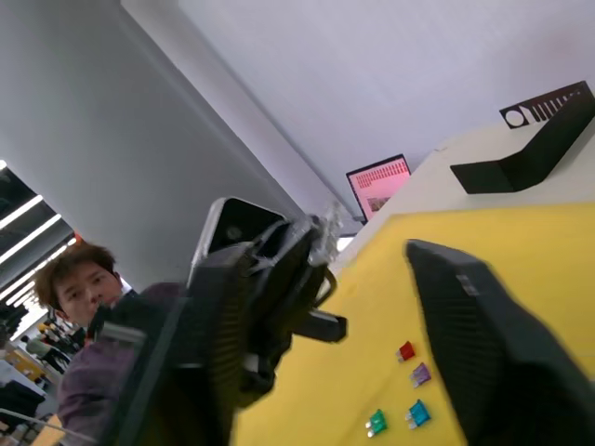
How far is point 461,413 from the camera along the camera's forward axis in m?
0.077

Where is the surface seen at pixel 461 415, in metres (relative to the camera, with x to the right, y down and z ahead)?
(0.035, 0.041, 0.077)

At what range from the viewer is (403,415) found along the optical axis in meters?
0.308

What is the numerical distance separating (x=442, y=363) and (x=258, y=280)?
0.230ft

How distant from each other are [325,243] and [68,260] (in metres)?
1.024

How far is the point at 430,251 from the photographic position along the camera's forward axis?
0.292 ft

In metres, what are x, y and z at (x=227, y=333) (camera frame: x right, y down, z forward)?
(-0.014, 0.021, 0.071)

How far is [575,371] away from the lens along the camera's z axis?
2.42 inches

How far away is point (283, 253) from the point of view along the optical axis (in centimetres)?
13.1

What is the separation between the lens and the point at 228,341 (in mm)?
71

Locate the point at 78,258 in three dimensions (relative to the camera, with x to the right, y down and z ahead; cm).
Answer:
(-57.5, 9.4, 95.3)

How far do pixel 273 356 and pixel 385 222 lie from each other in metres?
0.587

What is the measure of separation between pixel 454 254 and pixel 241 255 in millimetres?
50

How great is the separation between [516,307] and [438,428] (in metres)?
0.259

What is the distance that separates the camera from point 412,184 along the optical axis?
0.807 m

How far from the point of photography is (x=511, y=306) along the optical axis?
6.8 cm

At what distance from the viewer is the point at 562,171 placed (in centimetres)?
47.5

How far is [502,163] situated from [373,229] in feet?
0.934
